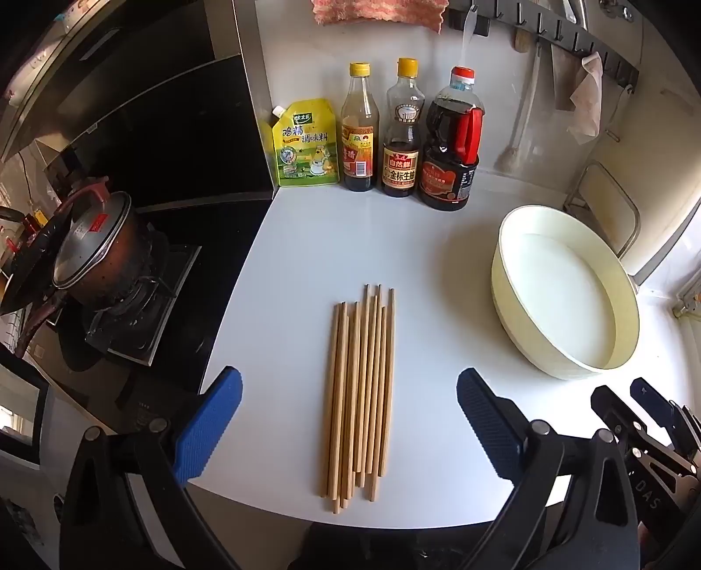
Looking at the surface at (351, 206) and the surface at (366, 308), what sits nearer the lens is the surface at (366, 308).
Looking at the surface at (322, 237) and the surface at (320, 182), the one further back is the surface at (320, 182).
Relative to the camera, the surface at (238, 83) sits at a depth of 11.9 inches.
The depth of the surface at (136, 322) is 13.6 inches.
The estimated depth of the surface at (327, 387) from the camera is 11.7 inches.
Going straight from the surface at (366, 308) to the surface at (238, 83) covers 16.2 inches.
